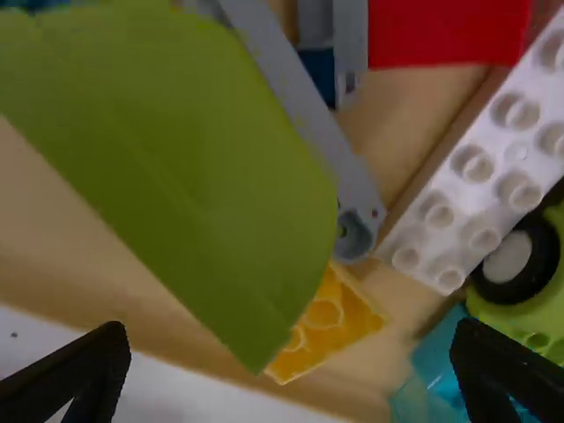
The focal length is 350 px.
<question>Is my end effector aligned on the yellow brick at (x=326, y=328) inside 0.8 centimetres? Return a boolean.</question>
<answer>false</answer>
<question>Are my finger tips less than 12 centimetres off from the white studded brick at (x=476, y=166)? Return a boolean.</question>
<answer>true</answer>
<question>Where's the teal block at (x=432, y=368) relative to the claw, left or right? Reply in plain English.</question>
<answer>right</answer>
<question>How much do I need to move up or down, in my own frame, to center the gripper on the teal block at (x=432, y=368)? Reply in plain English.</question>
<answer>Estimate: 3.6 centimetres down.</answer>
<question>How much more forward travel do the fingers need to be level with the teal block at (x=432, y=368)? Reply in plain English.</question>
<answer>The teal block at (x=432, y=368) is 2.0 centimetres ahead.</answer>
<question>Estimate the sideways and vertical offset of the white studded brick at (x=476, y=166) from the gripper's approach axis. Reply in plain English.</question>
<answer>The gripper should go 5.1 centimetres right and 4.3 centimetres up.</answer>
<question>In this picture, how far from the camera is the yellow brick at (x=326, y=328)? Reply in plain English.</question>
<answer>About 11.7 centimetres.</answer>
